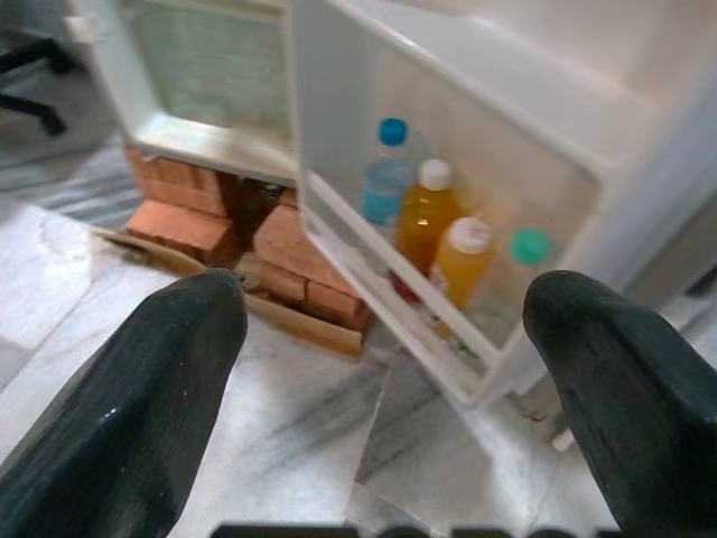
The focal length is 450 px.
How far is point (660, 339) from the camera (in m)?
0.067
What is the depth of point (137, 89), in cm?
80.8
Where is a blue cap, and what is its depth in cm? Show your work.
Position in the image: (392, 129)
Edges: (379, 132), (407, 132)
Size in pixels = 407 - 379 = 28 px
Actual size ≈ 2.9 cm
Distance from the camera = focal length * actual size / size in pixels = 450 * 2.9 / 28 = 46.6 cm
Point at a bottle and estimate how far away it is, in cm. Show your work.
Position in the image: (389, 174)
Edges: (375, 223), (405, 123)
Size in pixels = sqrt((405 - 375)^2 + (223 - 123)^2) = 104 px
Actual size ≈ 12.2 cm
Distance from the camera = focal length * actual size / size in pixels = 450 * 12.2 / 104 = 52.8 cm
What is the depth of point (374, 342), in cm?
88.0
